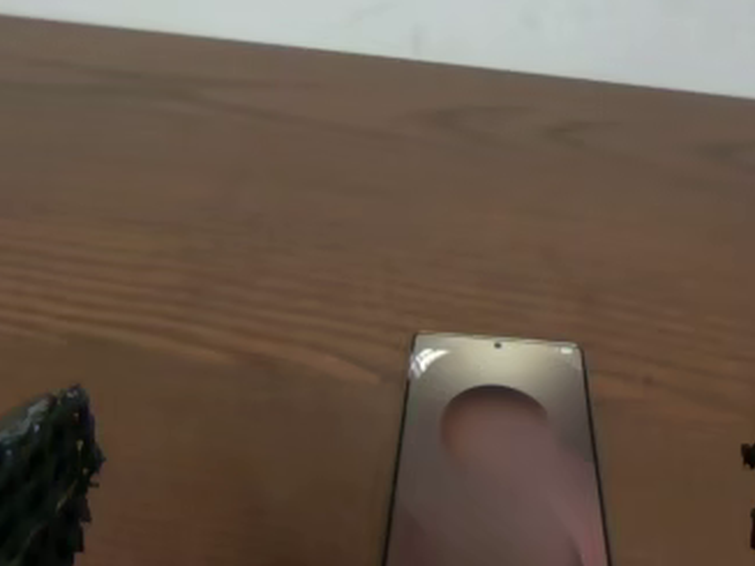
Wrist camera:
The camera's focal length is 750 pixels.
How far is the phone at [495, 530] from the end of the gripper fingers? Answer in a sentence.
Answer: That's about 19.6 centimetres.
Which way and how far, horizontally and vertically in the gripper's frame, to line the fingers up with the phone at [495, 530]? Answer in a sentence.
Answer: It's 1.9 centimetres to the right and 15.9 centimetres down.
